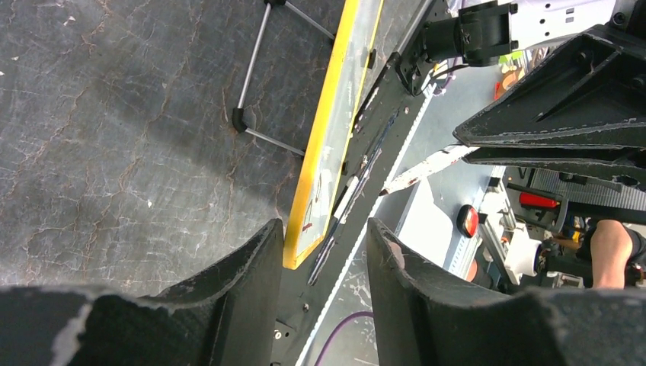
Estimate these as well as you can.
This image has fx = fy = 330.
**Interpolating halfway from the yellow strip located at (292, 259) toward the marker located at (445, 156), is the new point to the right or left of where you started?
(A) right
(B) left**
A

**Was the camera aimed too far left to have the marker located at (445, 156) centred?
(A) no
(B) yes**
B

**After a quarter turn clockwise of the image, which of the marker located at (445, 156) or the yellow strip located at (292, 259) lies closer to the right edge?
(A) the yellow strip
(B) the marker**
B

